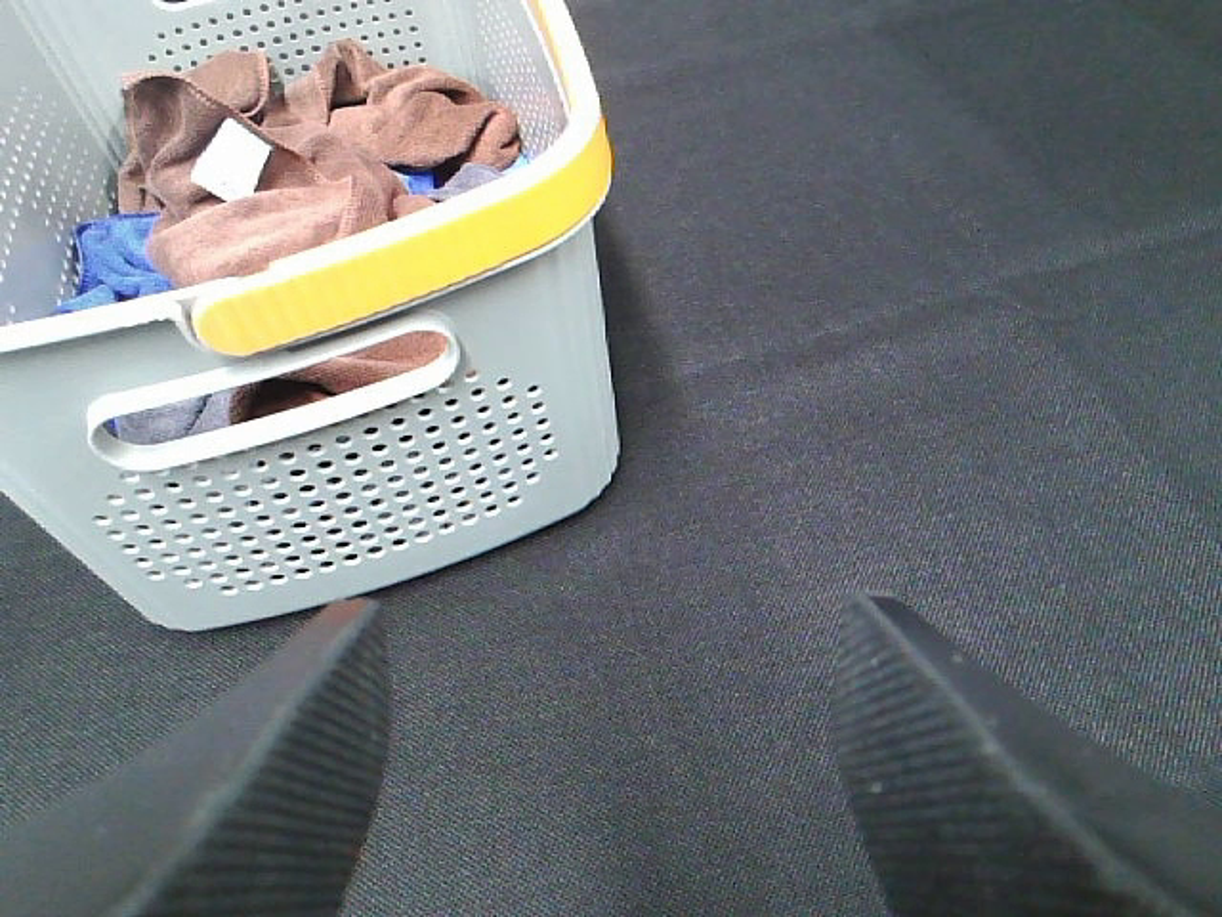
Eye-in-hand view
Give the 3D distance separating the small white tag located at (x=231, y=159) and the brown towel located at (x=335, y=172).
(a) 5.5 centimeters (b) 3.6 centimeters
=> a
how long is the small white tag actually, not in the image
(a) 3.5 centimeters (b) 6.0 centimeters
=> a
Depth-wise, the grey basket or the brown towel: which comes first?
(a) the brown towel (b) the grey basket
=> b
